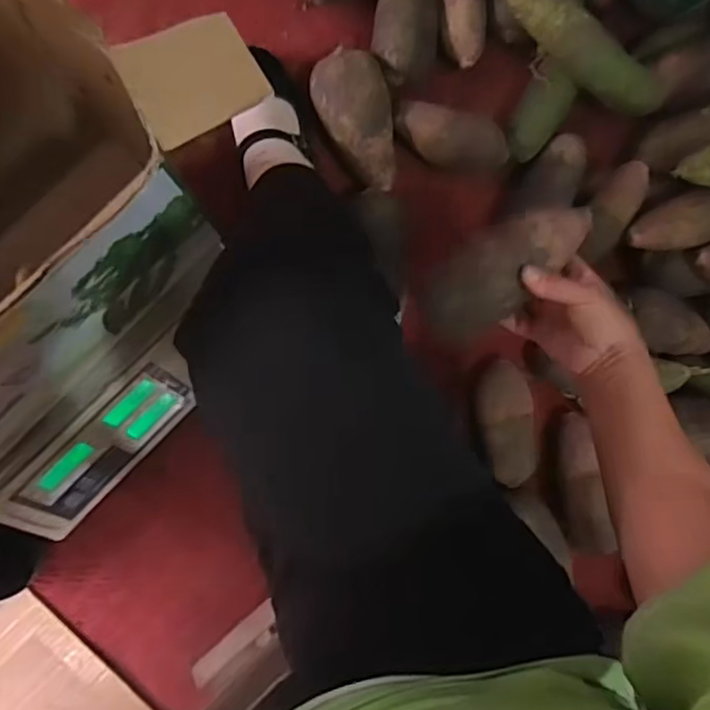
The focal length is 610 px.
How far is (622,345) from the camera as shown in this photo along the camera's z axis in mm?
465

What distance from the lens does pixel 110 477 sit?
2.233 ft

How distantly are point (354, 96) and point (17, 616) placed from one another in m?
0.665

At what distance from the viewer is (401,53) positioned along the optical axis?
650 millimetres

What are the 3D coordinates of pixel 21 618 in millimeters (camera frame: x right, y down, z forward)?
(-351, 275, 714)

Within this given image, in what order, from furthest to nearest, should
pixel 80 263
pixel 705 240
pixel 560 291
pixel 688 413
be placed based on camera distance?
1. pixel 688 413
2. pixel 705 240
3. pixel 560 291
4. pixel 80 263

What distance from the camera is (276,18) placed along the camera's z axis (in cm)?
70.1

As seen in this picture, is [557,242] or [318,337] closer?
[318,337]

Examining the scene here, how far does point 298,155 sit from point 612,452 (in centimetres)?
40.1

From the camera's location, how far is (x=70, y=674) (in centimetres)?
71.4

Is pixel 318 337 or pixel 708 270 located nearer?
pixel 318 337

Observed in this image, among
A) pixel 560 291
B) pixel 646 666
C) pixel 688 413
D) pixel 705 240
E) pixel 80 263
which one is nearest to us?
pixel 646 666

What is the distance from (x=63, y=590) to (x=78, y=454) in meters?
0.167

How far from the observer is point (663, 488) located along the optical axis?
0.398 meters

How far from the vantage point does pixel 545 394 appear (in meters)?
0.756

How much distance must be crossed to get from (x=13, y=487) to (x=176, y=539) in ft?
0.565

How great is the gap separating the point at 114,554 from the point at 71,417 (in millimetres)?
187

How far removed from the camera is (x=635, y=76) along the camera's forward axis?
2.155ft

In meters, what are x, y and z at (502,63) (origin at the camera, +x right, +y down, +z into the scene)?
(0.184, -0.362, 0.714)

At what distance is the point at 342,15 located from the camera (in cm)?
69.6

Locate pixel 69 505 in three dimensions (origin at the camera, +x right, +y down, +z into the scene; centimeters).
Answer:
(-28.9, 15.0, 67.1)

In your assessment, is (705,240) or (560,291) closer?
(560,291)

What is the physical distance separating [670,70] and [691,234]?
0.209m
